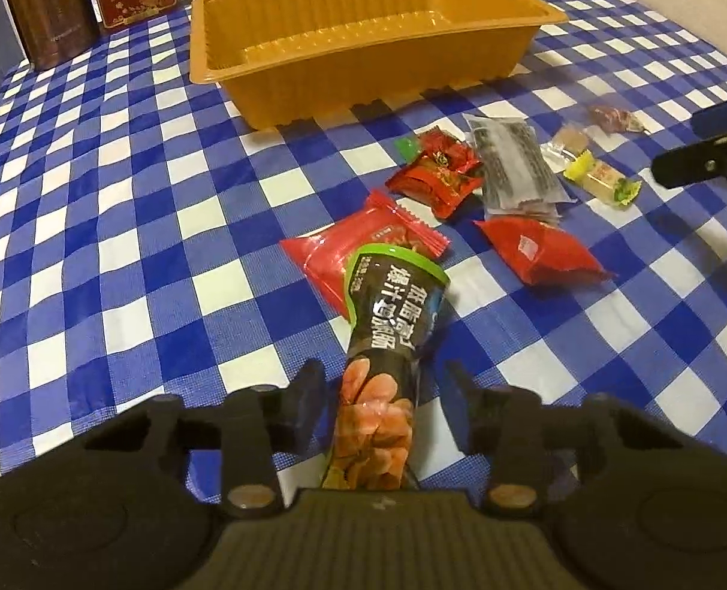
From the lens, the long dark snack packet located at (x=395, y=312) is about 177 mm away.
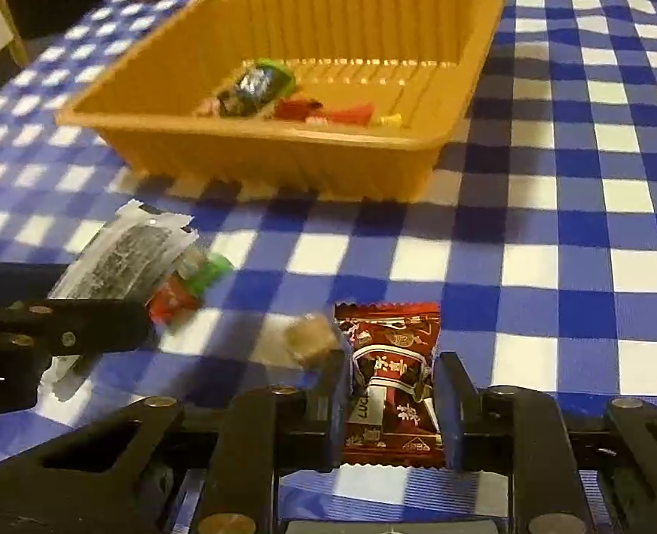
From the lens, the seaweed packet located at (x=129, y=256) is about 206 mm away.
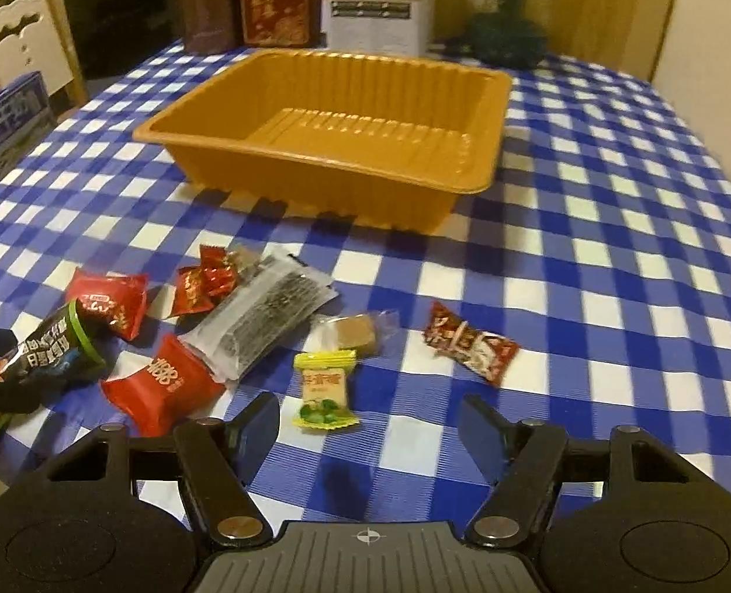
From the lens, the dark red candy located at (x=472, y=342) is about 227 mm away.
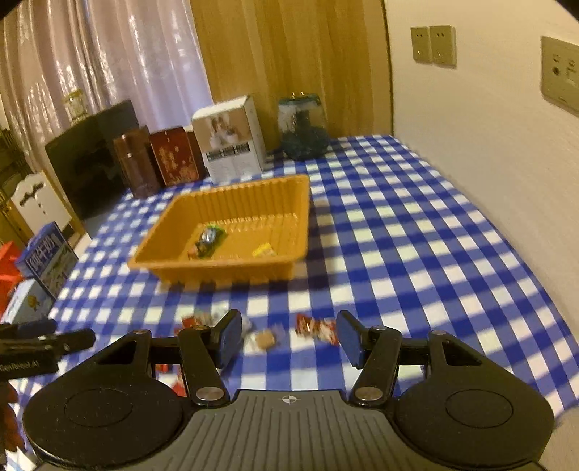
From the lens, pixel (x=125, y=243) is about 523 mm away.
